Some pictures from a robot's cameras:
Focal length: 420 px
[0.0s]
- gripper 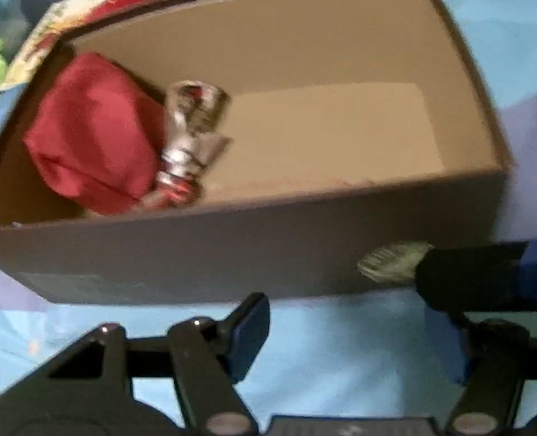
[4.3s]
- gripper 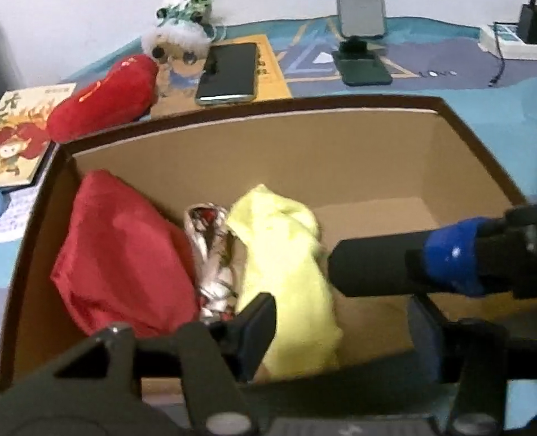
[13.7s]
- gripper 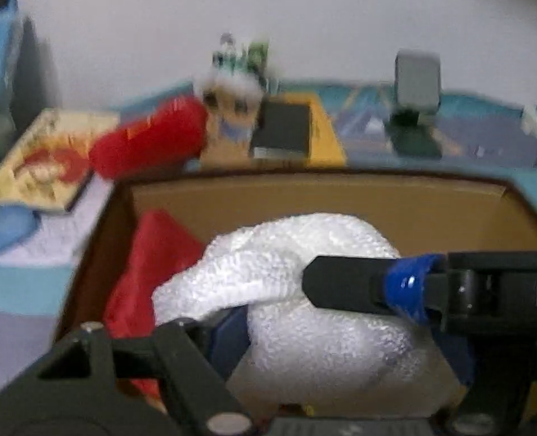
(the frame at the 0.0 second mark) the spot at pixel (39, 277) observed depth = 26 centimetres
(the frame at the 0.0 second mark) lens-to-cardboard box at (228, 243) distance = 20 centimetres
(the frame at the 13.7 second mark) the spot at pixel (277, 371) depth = 14 centimetres
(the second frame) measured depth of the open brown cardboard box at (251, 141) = 34 centimetres
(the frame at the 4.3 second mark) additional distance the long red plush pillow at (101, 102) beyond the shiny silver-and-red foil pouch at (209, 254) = 14 centimetres
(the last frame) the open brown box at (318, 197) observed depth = 33 centimetres
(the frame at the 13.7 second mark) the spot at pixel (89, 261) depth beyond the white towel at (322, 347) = 10 centimetres
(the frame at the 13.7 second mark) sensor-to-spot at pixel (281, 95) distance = 66 centimetres
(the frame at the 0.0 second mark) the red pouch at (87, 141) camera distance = 28 centimetres
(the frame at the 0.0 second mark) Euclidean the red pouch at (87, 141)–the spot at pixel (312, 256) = 18 centimetres
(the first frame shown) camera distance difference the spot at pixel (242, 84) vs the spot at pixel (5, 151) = 10 centimetres
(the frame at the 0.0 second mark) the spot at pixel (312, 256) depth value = 21 centimetres
